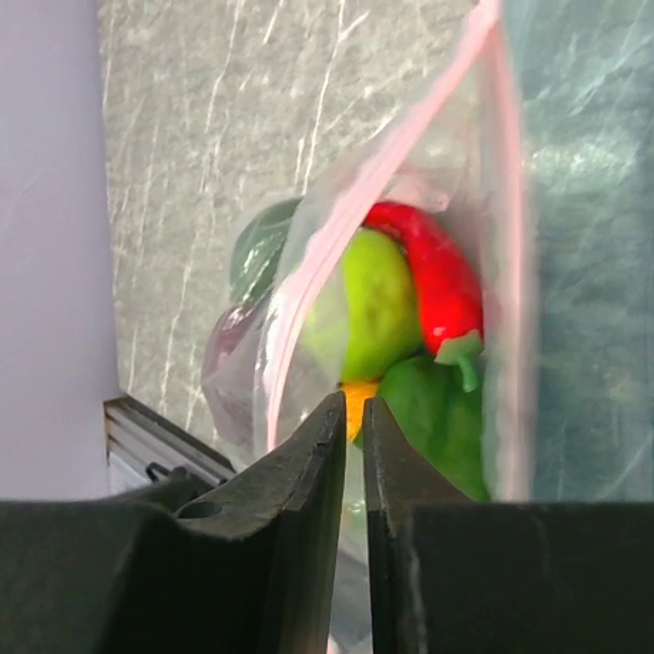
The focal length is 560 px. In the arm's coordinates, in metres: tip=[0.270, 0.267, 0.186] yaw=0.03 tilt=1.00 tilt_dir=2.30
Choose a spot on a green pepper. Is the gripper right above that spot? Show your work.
Green pepper: pixel (439, 416)
Where the gripper would land: (621, 334)
Error right in the picture ≈ -0.050 m
Error up in the picture ≈ -0.037 m
Picture right, in the arm's axes = (cos(yaw), sin(yaw)) = (cos(0.03), sin(0.03)) = (1.000, 0.030)
Picture up, in the arm's axes = (-sin(yaw), cos(yaw)) = (-0.030, 1.000)
Move = error right * picture right + error up * picture up = -0.050 * (1.000, 0.030) + (-0.037) * (-0.030, 1.000) = (-0.049, -0.038) m
New position = tip + move = (0.270, 0.267) + (-0.049, -0.038) = (0.221, 0.229) m
Length of the move = sqrt((-0.049)^2 + (-0.038)^2) = 0.062 m
Lined up (within 0.02 m)? 0.062 >= 0.02, so no
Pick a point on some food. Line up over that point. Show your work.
Food: pixel (385, 334)
Where the gripper would land: (621, 334)
Error right in the picture ≈ -0.086 m
Error up in the picture ≈ -0.001 m
Picture right, in the arm's axes = (cos(yaw), sin(yaw)) = (cos(0.03), sin(0.03)) = (1.000, 0.030)
Picture up, in the arm's axes = (-sin(yaw), cos(yaw)) = (-0.030, 1.000)
Move = error right * picture right + error up * picture up = -0.086 * (1.000, 0.030) + (-0.001) * (-0.030, 1.000) = (-0.086, -0.004) m
New position = tip + move = (0.270, 0.267) + (-0.086, -0.004) = (0.184, 0.263) m
Length of the move = sqrt((-0.086)^2 + (-0.004)^2) = 0.086 m
Lined up already (within 0.02 m)? 0.086 >= 0.02, so no
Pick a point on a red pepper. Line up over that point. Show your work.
Red pepper: pixel (449, 288)
Where the gripper would land: (621, 334)
Error right in the picture ≈ -0.043 m
Error up in the picture ≈ 0.023 m
Picture right, in the arm's axes = (cos(yaw), sin(yaw)) = (cos(0.03), sin(0.03)) = (1.000, 0.030)
Picture up, in the arm's axes = (-sin(yaw), cos(yaw)) = (-0.030, 1.000)
Move = error right * picture right + error up * picture up = -0.043 * (1.000, 0.030) + 0.023 * (-0.030, 1.000) = (-0.044, 0.022) m
New position = tip + move = (0.270, 0.267) + (-0.044, 0.022) = (0.226, 0.289) m
Length of the move = sqrt((-0.044)^2 + 0.022^2) = 0.049 m
Lined up already (within 0.02 m)? 0.049 >= 0.02, so no
